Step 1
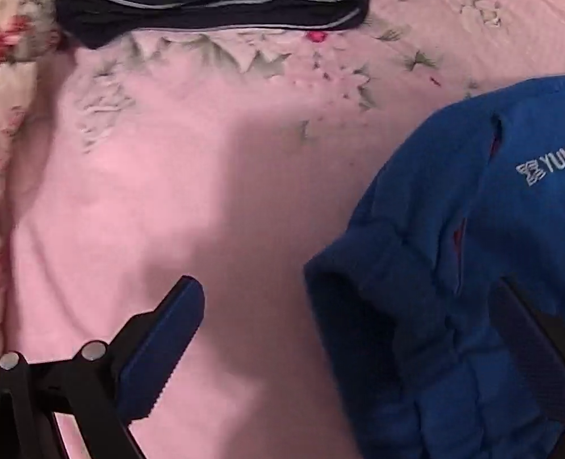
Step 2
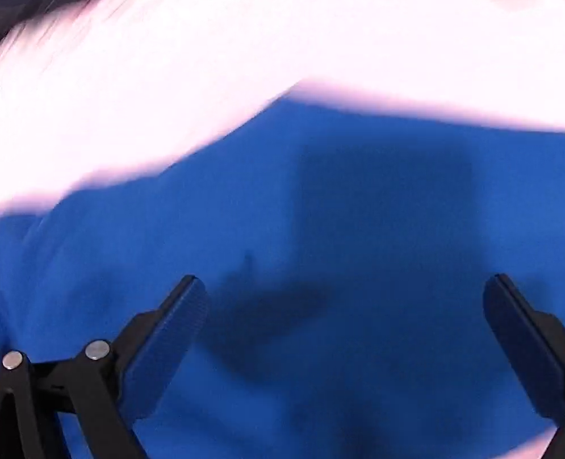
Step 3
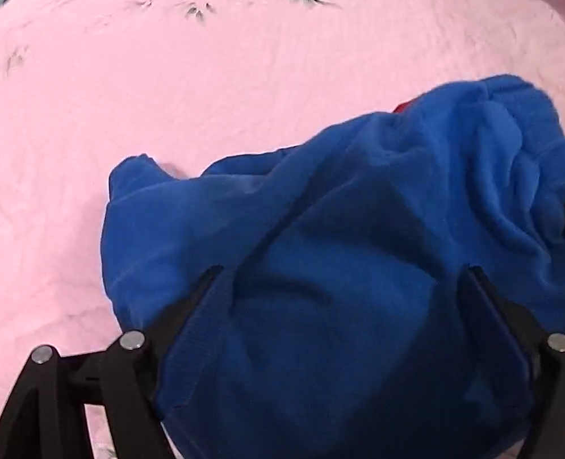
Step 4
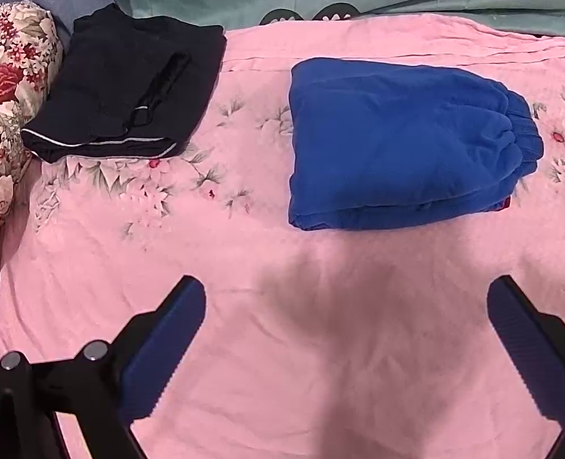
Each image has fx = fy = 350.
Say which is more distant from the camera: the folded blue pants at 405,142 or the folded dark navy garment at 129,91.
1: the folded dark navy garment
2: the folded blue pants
1
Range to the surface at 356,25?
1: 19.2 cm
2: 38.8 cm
2
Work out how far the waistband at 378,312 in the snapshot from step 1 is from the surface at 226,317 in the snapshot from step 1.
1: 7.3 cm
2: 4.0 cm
1
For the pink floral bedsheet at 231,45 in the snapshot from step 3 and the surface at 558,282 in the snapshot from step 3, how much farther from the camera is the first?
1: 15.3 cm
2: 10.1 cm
1
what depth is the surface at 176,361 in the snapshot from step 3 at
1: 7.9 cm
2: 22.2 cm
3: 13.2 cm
1
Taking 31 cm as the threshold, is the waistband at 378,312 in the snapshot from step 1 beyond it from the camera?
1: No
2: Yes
1
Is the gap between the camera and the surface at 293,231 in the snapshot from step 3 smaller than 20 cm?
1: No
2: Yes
2
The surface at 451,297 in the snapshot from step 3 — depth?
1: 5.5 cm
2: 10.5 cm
2
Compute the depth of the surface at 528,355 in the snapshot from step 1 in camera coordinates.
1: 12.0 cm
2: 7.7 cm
2
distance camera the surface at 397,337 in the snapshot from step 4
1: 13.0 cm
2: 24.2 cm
2
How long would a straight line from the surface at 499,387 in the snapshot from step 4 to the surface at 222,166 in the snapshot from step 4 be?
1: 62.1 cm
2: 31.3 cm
2
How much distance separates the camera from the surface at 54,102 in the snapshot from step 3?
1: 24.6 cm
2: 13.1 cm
1
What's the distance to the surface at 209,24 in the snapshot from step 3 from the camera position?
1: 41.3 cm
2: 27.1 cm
2
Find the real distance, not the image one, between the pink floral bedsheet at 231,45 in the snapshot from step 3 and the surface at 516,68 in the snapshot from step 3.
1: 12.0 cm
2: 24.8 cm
2
